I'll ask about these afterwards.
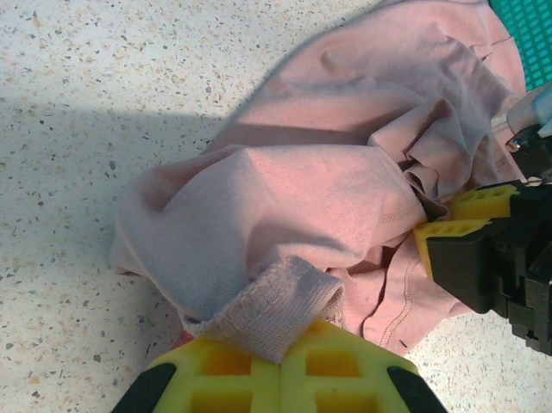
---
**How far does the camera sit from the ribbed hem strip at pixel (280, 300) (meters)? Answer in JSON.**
{"value_m": 0.073}

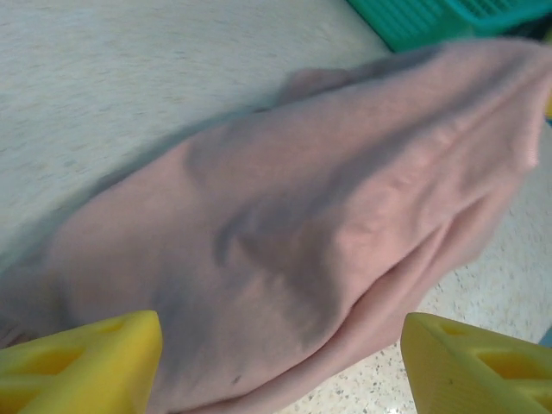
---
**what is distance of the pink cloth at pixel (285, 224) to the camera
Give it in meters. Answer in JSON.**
{"value_m": 0.183}

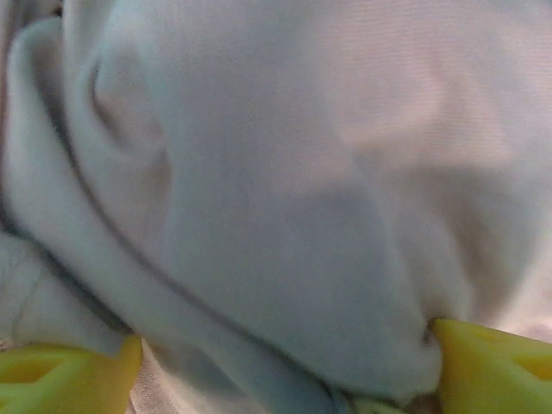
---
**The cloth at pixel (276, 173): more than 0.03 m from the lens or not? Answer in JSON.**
{"value": true}

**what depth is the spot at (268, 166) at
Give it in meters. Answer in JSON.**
{"value_m": 0.073}

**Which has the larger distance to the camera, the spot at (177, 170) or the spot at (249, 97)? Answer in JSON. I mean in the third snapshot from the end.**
{"value": "spot at (249, 97)"}

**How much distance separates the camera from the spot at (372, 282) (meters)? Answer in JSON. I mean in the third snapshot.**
{"value_m": 0.073}

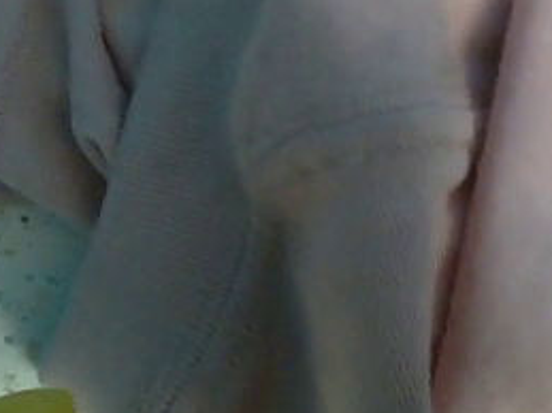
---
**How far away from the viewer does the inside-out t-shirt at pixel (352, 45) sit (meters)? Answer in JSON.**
{"value_m": 0.107}

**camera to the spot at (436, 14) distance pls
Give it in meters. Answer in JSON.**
{"value_m": 0.112}

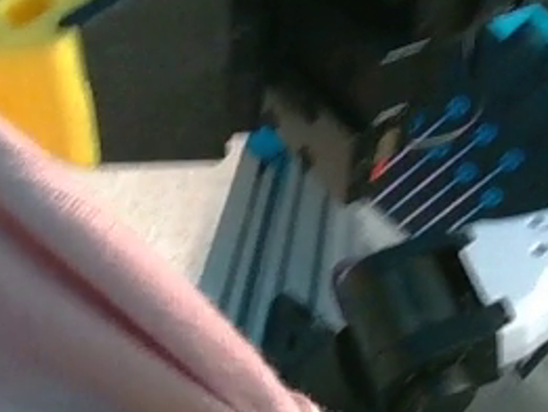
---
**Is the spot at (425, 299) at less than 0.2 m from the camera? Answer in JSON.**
{"value": false}

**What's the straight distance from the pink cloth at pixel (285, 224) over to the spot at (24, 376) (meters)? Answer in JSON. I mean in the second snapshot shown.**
{"value_m": 0.134}

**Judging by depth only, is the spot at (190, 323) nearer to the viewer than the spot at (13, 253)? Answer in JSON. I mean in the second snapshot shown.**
{"value": true}

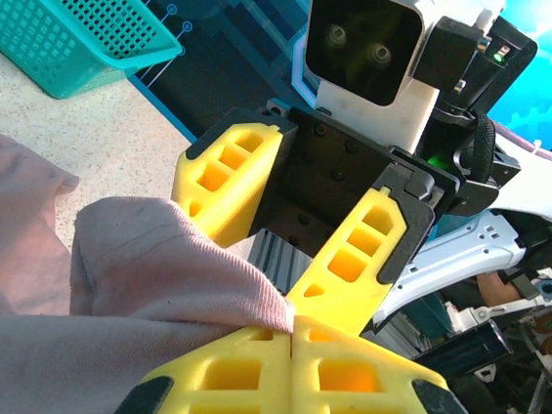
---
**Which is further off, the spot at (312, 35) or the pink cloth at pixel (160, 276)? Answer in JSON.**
{"value": "spot at (312, 35)"}

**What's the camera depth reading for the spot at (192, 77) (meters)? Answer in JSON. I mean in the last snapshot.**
{"value_m": 0.693}

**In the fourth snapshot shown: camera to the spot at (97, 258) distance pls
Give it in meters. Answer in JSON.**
{"value_m": 0.130}

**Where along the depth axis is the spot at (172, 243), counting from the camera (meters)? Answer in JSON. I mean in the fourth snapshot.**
{"value_m": 0.124}

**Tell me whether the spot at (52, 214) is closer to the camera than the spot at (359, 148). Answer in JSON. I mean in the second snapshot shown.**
{"value": false}

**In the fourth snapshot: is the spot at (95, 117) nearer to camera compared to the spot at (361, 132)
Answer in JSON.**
{"value": false}

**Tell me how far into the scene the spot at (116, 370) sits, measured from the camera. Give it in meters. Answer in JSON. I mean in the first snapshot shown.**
{"value_m": 0.174}

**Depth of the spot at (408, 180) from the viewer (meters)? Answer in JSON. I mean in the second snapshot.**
{"value_m": 0.155}

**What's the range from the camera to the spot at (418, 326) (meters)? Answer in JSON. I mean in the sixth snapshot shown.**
{"value_m": 1.023}

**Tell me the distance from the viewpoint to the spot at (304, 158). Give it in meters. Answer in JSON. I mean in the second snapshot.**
{"value_m": 0.188}

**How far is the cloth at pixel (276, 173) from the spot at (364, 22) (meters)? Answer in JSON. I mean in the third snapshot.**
{"value_m": 0.039}

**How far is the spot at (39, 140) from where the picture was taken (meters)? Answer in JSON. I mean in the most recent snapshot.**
{"value_m": 0.423}

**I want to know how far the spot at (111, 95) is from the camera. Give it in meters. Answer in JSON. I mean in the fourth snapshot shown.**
{"value_m": 0.132}

